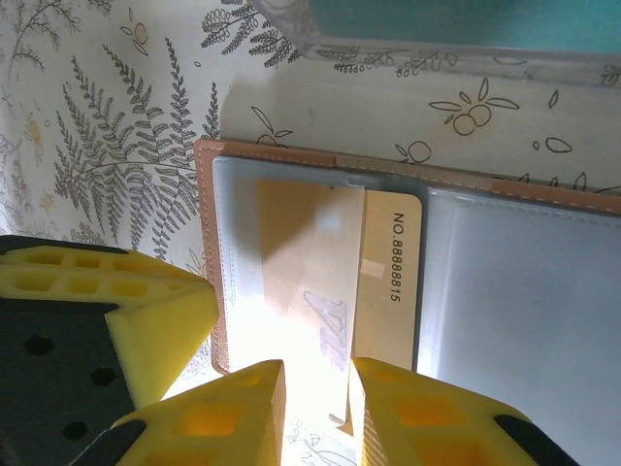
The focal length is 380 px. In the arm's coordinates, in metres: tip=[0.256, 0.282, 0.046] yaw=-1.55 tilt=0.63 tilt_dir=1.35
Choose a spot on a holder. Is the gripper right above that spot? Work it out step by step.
Holder: at (436, 24)
Spot straight below the gripper: (370, 327)
Error right in the picture ≈ 0.016 m
Error up in the picture ≈ 0.079 m
Picture right, in the arm's axes = (cos(yaw), sin(yaw)) = (cos(-1.55), sin(-1.55)) = (0.021, -1.000)
Picture up, in the arm's axes = (-sin(yaw), cos(yaw)) = (1.000, 0.021)
Move = error right × picture right + error up × picture up = 0.016 × (0.021, -1.000) + 0.079 × (1.000, 0.021) = (0.079, -0.014) m
Target = tip + move = (0.256, 0.282) + (0.079, -0.014) = (0.335, 0.268) m
Distance to move = √(0.079² + (-0.014)²) = 0.080 m
Lined up (within 0.02 m)? 0.080 ≥ 0.02, so no
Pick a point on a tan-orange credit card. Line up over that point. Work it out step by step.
Tan-orange credit card: at (393, 282)
Spot straight below the gripper: (370, 327)
Error right in the picture ≈ 0.006 m
Error up in the picture ≈ 0.016 m
Picture right, in the arm's axes = (cos(yaw), sin(yaw)) = (cos(-1.55), sin(-1.55)) = (0.021, -1.000)
Picture up, in the arm's axes = (-sin(yaw), cos(yaw)) = (1.000, 0.021)
Move = error right × picture right + error up × picture up = 0.006 × (0.021, -1.000) + 0.016 × (1.000, 0.021) = (0.016, -0.006) m
Target = tip + move = (0.256, 0.282) + (0.016, -0.006) = (0.272, 0.276) m
Distance to move = √(0.016² + (-0.006)²) = 0.017 m
Already lined up (within 0.02 m)? 0.017 < 0.02, so yes
